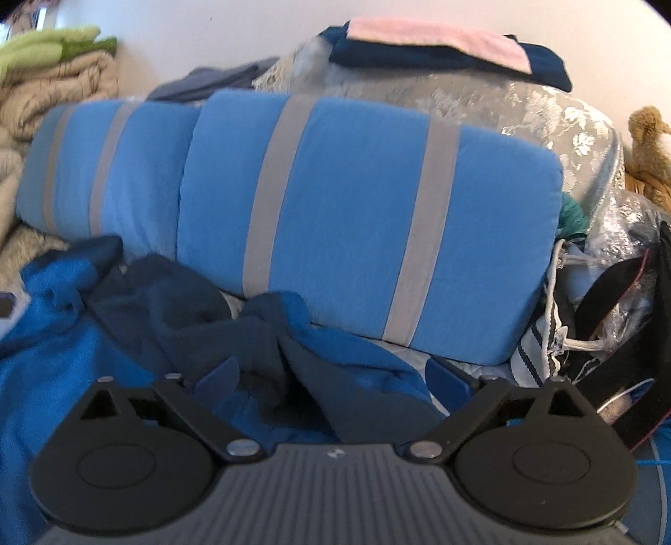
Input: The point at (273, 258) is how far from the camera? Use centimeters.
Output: 43.9cm
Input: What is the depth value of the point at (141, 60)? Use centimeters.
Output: 67.8cm
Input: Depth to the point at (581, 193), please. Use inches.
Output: 16.5in
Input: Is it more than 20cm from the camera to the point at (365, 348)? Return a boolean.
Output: true
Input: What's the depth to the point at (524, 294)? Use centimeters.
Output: 37.3cm
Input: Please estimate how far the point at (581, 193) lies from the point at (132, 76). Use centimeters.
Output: 128.9cm
